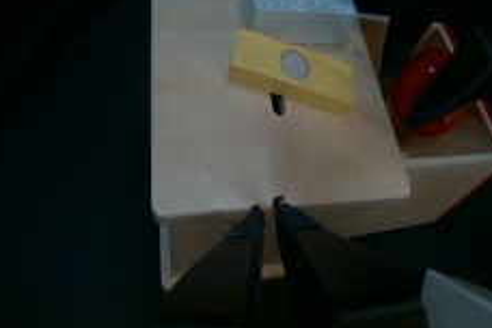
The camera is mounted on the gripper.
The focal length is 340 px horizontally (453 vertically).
the yellow block at pixel (264, 63) longest visible dimension (cm):
7.2
the white block at pixel (292, 3) distance to camera (cm):
20.7
camera-to-yellow block at pixel (264, 63) distance (cm):
19.6
